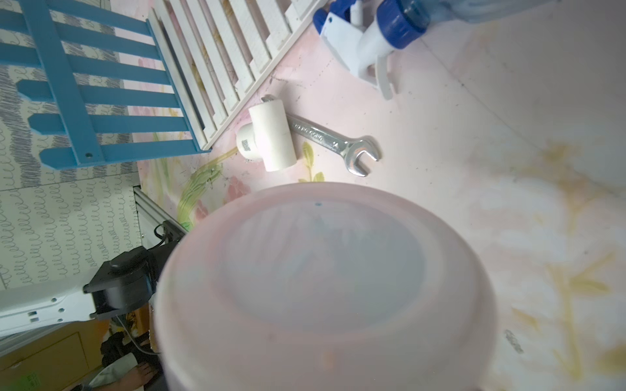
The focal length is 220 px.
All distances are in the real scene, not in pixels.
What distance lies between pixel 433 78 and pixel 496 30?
3.7 centimetres

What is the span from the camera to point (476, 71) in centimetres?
13.8

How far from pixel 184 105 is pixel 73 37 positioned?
0.417 ft

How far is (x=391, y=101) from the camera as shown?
0.172m

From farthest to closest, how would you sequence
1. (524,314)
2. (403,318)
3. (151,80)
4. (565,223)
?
(151,80) → (524,314) → (565,223) → (403,318)

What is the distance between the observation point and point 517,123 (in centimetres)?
13.2

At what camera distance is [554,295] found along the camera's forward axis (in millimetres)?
139

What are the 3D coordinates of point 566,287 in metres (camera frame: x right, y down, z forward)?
(0.158, 0.055, 0.135)

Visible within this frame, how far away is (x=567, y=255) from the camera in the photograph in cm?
13.2

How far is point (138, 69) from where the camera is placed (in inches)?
12.02

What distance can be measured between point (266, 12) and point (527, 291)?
0.955ft

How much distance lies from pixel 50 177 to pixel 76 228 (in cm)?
13.2

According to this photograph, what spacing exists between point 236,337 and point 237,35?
0.265 metres

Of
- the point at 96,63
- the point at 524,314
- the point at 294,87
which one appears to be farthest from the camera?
the point at 96,63

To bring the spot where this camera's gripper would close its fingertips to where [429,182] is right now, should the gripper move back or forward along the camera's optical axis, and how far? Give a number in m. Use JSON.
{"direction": "forward", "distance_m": 0.073}

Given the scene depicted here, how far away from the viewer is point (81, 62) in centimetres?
25.8

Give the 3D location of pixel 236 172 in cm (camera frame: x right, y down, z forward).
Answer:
(-10.7, -2.5, 31.6)

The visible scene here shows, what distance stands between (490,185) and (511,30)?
3.36 inches

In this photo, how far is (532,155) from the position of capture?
131 mm

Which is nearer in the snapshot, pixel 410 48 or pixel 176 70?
pixel 410 48

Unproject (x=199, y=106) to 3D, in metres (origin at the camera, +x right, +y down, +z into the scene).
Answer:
(-0.154, -0.110, 0.303)

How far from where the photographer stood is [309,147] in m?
0.228

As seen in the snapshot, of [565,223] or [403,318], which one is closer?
[403,318]

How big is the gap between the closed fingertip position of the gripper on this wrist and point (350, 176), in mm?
134

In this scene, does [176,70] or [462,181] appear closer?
[462,181]

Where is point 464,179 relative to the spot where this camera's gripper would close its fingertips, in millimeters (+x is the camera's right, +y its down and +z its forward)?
(108, -58, 59)

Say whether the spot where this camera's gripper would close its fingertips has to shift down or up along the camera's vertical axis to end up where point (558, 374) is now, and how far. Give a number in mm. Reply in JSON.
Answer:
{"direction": "down", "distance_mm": 64}
